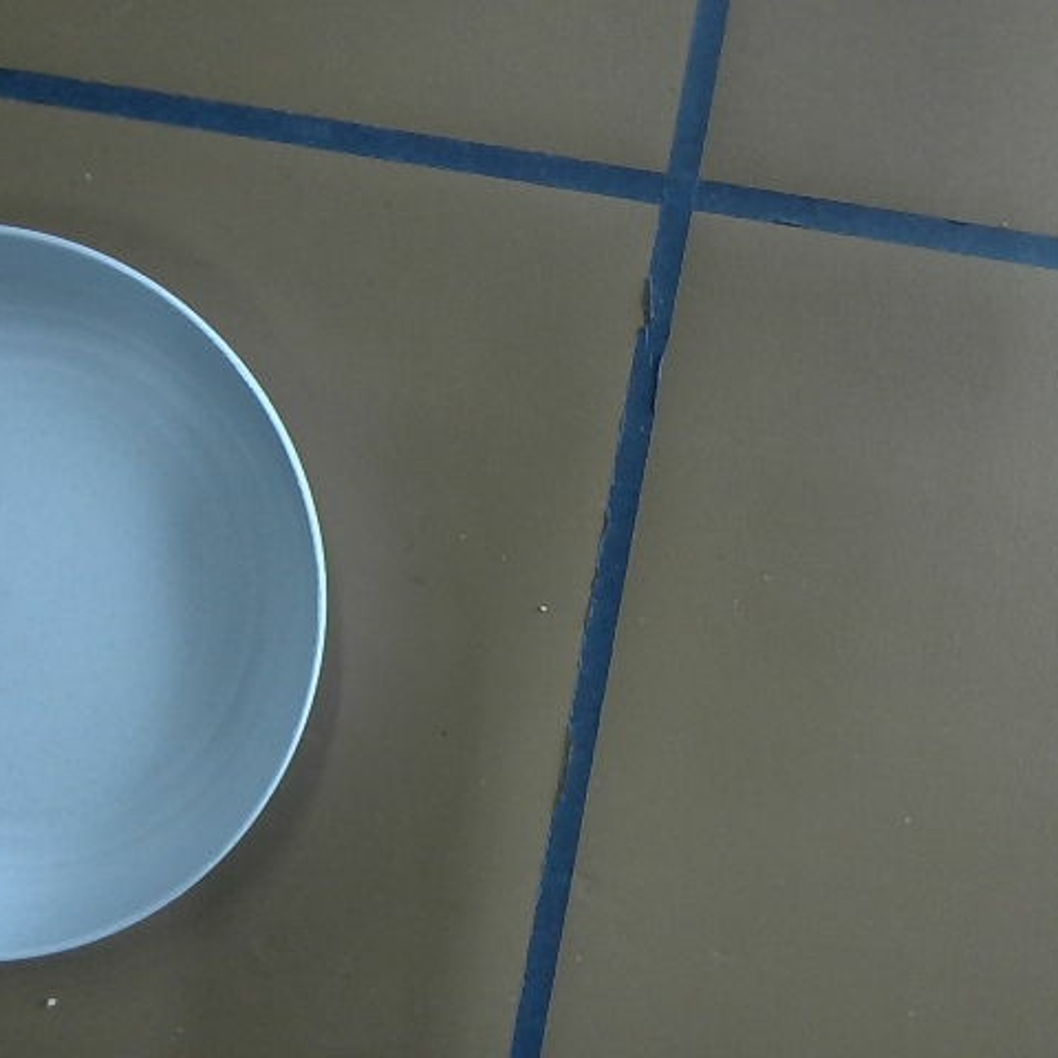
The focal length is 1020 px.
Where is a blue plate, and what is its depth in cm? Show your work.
Location: (109, 574)
Edge pixels: (105, 256), (105, 933)
Apparent size = 933 − 256 = 677 px
Real size ≈ 20.9 cm
Depth = focal length × real size ÷ apparent size = 1020 × 20.9 ÷ 677 = 31.5 cm
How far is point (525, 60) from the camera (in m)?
0.327
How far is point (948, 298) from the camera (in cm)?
32.7
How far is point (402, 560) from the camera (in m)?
0.336
